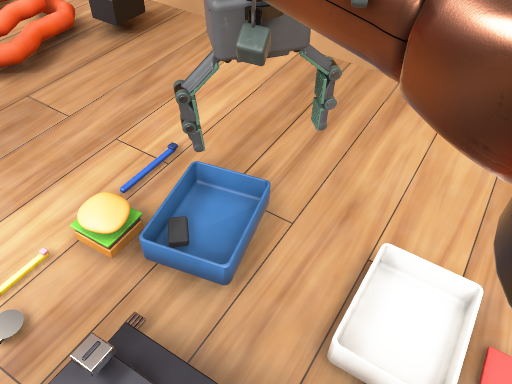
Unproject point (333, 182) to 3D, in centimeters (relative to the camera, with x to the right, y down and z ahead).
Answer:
(12.8, -1.6, 72.2)

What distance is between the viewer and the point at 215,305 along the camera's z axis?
0.556m

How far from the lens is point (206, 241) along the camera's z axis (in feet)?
2.042

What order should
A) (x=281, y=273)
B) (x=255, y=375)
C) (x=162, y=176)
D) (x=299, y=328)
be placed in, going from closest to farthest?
(x=255, y=375) < (x=299, y=328) < (x=281, y=273) < (x=162, y=176)

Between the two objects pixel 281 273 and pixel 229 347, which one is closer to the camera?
pixel 229 347

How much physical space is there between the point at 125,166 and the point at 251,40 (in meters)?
0.448

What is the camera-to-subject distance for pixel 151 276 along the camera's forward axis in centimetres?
58.3

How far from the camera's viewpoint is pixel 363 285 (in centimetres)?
53.1

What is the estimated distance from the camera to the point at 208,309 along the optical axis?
0.552m

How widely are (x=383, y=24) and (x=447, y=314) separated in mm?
474

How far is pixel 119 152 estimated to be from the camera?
0.758m

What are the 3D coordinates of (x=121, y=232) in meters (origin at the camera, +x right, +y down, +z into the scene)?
(-0.181, 0.055, 0.592)

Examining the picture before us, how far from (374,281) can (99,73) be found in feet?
2.327

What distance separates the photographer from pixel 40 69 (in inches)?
36.98

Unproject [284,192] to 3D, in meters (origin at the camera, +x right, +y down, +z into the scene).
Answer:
(0.046, 0.001, 0.702)

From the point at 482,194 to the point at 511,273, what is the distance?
0.631m

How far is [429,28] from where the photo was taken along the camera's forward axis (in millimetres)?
157

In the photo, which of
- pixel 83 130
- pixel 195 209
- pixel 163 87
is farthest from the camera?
pixel 163 87

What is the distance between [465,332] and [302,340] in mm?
186

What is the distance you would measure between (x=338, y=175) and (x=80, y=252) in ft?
1.367

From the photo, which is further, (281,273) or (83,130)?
(83,130)

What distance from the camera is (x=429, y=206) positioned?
691mm

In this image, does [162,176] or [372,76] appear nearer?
[162,176]
